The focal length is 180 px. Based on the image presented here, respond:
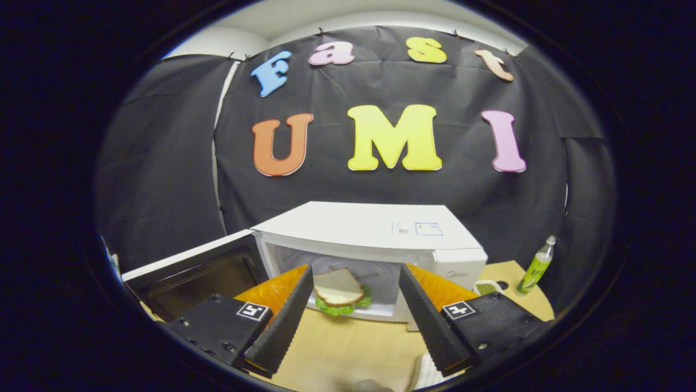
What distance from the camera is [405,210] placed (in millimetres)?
459

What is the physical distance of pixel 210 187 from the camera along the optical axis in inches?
29.23

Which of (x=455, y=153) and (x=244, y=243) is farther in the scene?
(x=455, y=153)

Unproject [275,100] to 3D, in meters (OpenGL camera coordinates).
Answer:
(-0.366, 0.558, -0.677)

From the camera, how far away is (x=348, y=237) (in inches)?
11.01

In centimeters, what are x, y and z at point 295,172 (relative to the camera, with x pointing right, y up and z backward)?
(-23.6, 13.7, -72.4)

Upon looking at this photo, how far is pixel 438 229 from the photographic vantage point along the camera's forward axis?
30.1 cm

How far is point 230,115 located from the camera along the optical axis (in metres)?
0.74

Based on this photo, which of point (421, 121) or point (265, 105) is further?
point (265, 105)

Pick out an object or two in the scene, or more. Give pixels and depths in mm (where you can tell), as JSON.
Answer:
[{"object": "sandwich", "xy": [340, 291], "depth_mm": 358}, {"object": "microwave", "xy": [370, 228], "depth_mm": 322}, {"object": "green bottle", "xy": [535, 266]}]

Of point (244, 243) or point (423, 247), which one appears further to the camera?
point (244, 243)

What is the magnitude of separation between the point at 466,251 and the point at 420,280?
15.2cm

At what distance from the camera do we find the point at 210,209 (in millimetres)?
737

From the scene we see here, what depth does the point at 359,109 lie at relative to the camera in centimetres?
63.5

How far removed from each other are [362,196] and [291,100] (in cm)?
61.0

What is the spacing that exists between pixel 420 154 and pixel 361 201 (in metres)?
0.31

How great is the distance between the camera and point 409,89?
569 mm

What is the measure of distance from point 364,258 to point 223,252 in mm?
248
